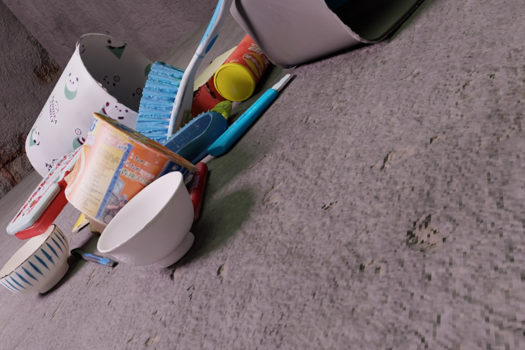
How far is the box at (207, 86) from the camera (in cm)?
100.9
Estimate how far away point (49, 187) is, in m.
0.851
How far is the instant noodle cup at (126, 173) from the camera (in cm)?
67.4
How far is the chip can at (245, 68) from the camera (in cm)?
95.2
